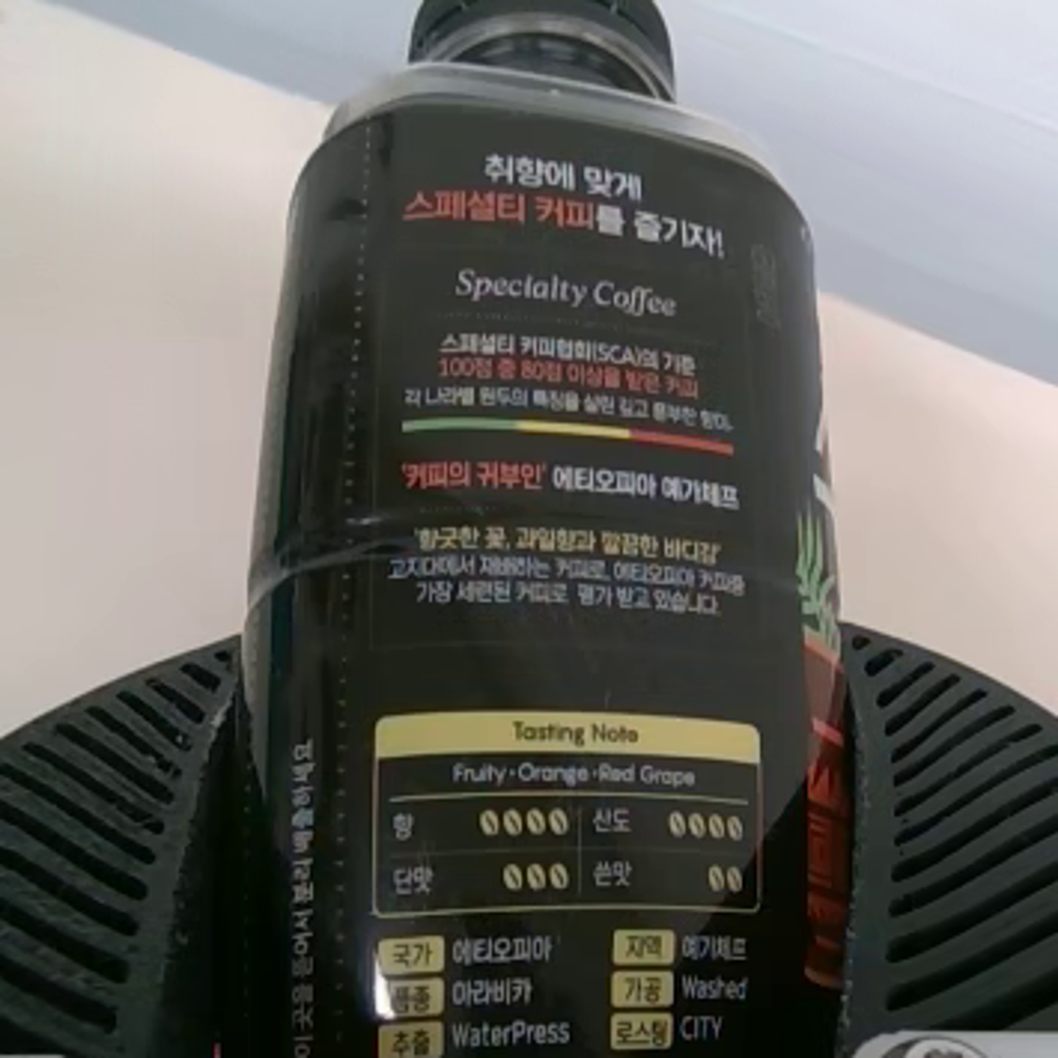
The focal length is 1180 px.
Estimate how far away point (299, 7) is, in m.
0.37
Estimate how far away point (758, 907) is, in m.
0.09
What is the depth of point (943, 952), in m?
0.08
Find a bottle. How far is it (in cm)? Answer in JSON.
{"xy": [540, 910], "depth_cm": 8.8}
